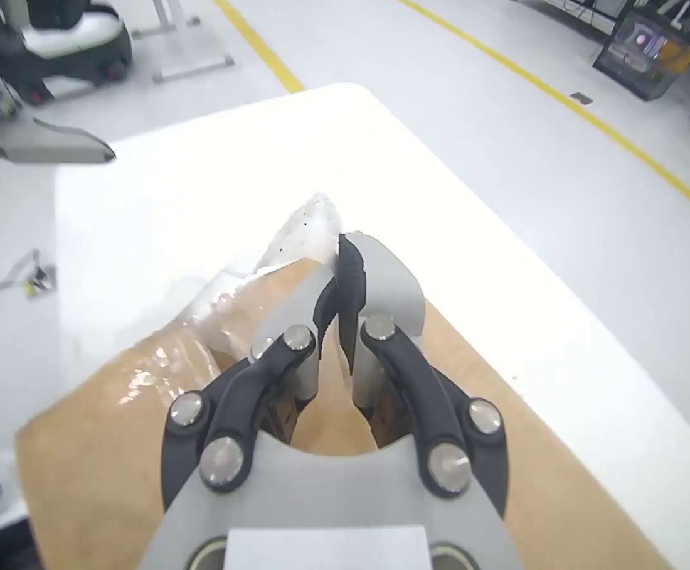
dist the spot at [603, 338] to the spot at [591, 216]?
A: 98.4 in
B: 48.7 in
B
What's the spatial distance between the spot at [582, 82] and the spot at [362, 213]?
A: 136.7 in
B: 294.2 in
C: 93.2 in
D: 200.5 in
C
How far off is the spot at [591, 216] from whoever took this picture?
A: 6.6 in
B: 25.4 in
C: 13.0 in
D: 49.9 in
D
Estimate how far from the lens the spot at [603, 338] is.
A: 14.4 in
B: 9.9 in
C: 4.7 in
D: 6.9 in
A
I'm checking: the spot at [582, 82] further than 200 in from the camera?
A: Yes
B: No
B
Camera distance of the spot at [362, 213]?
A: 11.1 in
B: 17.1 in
B
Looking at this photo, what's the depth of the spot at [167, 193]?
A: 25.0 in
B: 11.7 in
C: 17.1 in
C
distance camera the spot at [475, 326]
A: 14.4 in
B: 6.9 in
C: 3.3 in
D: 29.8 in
A
